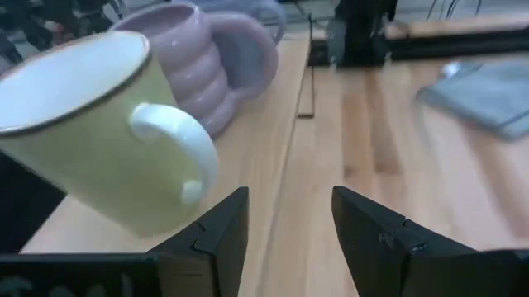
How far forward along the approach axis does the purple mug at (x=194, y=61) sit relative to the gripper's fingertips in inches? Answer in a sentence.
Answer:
For the fingertips to be even with the purple mug at (x=194, y=61), the arm must advance 5.1 in.
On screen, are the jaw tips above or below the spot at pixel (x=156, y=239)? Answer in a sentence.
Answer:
The jaw tips appear above the spot at pixel (x=156, y=239) in the photo.
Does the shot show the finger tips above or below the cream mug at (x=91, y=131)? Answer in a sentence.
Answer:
The finger tips appear below the cream mug at (x=91, y=131) in the shot.
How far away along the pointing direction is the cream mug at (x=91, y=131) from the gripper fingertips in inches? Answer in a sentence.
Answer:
Ignoring sideways offset, the cream mug at (x=91, y=131) is ahead of the fingertips along the gripper's pointing direction by 1.3 in.
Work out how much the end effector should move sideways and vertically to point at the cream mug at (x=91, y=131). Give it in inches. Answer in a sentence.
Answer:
In the plane perpendicular to the gripper's axis, the tool must move to align with the cream mug at (x=91, y=131) by 3.9 in to the left and 0.7 in up.
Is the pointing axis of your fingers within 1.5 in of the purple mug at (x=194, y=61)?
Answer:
no
